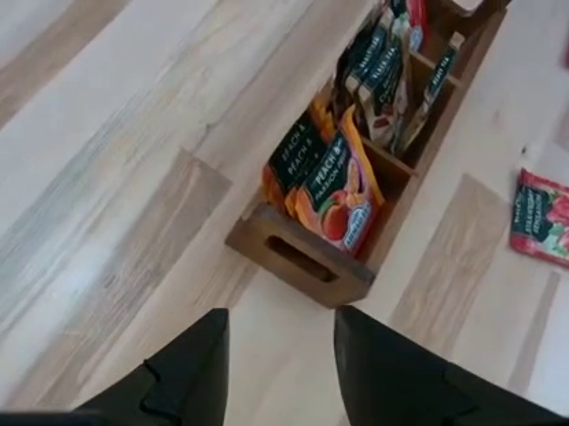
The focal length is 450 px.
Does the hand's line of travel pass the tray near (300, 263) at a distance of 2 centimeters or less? no
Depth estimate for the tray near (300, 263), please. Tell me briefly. The depth is 24.4 centimeters.
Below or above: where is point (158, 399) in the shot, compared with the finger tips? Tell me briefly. In the shot, point (158, 399) is below the finger tips.
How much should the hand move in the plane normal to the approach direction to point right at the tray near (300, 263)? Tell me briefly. Go 2.0 centimeters right and 3.4 centimeters down.
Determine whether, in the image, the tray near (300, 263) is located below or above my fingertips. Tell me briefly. The tray near (300, 263) appears above the fingertips in the image.
